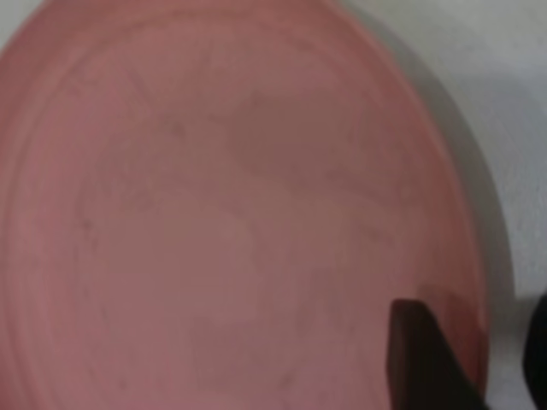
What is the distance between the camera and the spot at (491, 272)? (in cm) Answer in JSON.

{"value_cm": 12.8}

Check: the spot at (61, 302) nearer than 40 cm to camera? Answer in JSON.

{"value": true}

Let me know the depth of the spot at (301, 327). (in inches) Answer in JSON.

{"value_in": 5.8}

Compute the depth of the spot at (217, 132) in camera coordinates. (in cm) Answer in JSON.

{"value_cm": 15.9}

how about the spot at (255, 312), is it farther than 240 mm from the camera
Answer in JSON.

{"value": false}

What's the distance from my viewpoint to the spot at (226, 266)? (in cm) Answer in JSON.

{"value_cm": 15.9}

